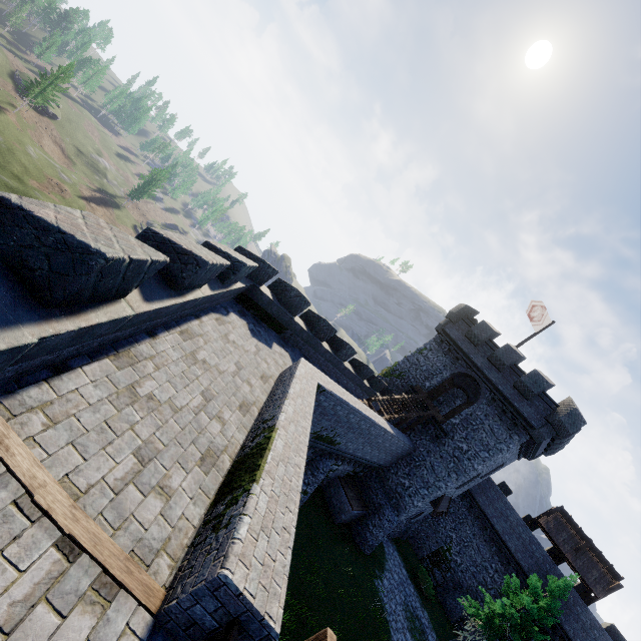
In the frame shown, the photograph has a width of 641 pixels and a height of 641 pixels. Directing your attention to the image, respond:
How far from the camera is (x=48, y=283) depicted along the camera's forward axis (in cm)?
336

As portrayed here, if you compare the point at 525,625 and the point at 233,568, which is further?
the point at 525,625

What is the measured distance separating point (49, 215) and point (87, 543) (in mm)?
3471

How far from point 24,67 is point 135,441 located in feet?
376

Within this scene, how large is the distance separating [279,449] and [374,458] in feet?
56.3

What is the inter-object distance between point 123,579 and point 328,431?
1198cm

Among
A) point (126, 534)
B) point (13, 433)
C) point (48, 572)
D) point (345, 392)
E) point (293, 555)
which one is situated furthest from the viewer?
point (293, 555)

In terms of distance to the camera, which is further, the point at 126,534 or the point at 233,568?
the point at 126,534

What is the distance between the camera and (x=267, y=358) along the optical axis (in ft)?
38.6

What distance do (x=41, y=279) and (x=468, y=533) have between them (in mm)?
39633

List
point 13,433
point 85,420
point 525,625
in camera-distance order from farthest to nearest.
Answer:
point 525,625 → point 85,420 → point 13,433

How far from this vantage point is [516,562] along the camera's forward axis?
94.9ft

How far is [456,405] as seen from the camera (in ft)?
106

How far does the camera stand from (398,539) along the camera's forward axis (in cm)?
2967

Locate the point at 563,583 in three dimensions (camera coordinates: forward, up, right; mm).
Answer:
(22438, -18406, 17003)

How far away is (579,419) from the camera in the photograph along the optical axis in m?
20.4

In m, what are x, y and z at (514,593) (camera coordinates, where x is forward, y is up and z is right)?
(22.84, -19.45, 13.81)

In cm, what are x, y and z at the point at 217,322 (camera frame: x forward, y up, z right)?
(992, -5, -318)

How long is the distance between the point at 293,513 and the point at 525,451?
88.7 feet

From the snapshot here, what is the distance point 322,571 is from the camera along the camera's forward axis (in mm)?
16594

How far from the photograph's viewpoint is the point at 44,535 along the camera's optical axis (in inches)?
123

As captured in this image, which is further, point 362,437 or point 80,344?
point 362,437

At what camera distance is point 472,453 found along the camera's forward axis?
74.0ft
